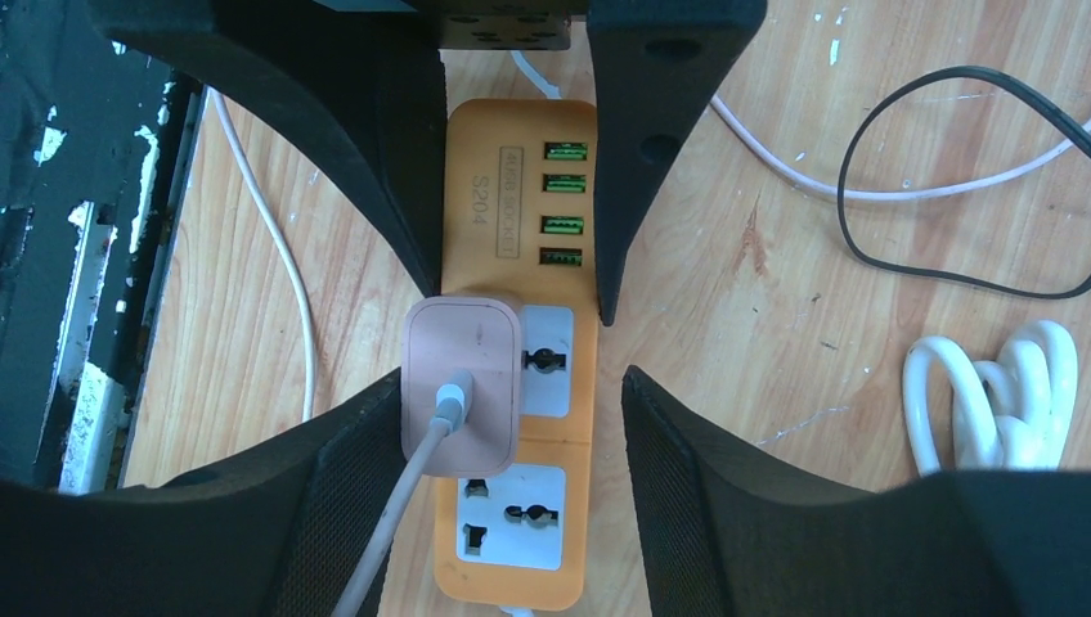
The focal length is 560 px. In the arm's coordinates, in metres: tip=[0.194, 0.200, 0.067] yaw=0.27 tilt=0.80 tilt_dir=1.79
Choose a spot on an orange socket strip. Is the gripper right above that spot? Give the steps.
Orange socket strip: pixel (506, 166)
Spot straight below the gripper: (518, 378)
Gap right in the image ≈ -0.003 m
Gap up in the image ≈ 0.059 m
Image right, in the arm's axes = (cos(yaw), sin(yaw)) = (cos(0.27), sin(0.27)) = (0.964, 0.267)
Image up, in the arm's axes = (-sin(yaw), cos(yaw)) = (-0.267, 0.964)
Move = gap right · image right + gap up · image up = -0.003 · (0.964, 0.267) + 0.059 · (-0.267, 0.964) = (-0.019, 0.056) m
Goal = tip + move = (0.194, 0.200) + (-0.019, 0.056) = (0.175, 0.256) m
Distance to move = √((-0.019)² + 0.056²) = 0.059 m
Lined up (within 0.02 m)? 0.059 ≥ 0.02, so no
